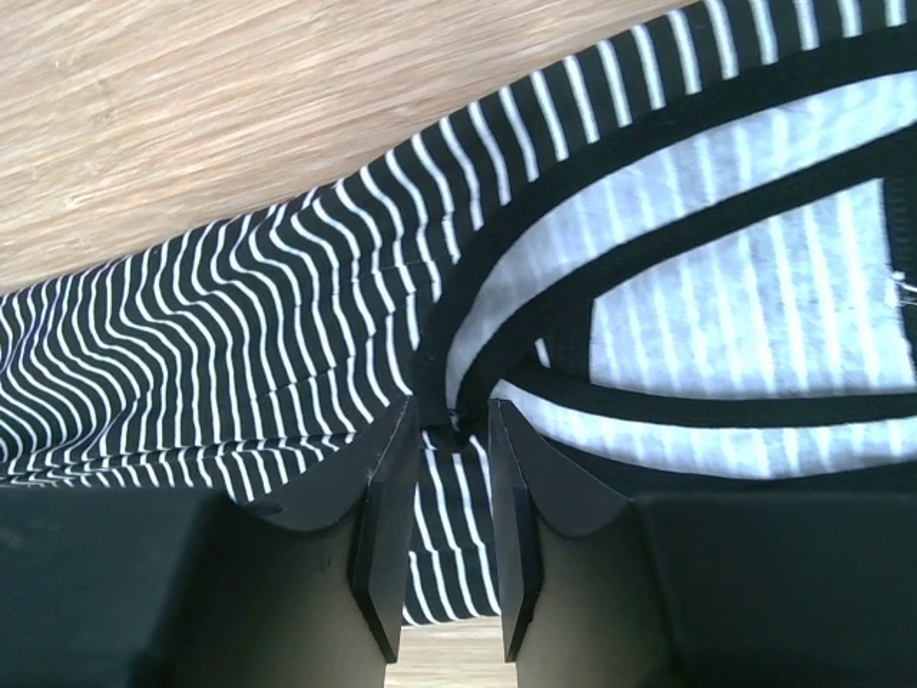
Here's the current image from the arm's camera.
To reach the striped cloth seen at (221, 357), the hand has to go left.
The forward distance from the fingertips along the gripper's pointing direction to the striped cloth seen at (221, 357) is 0.06 metres.
